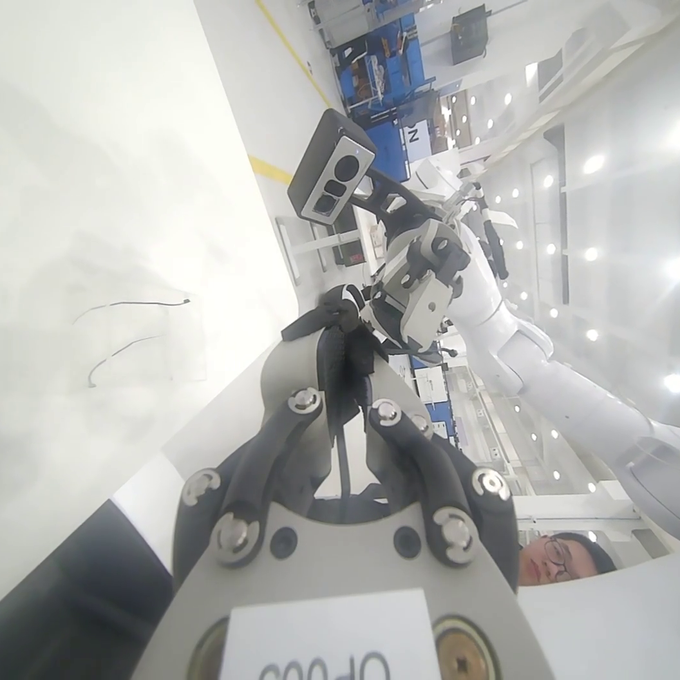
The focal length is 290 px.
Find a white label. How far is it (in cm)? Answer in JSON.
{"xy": [378, 636], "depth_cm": 4.6}
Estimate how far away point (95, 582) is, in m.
0.487
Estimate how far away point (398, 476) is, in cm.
8.3
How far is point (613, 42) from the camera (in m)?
3.600
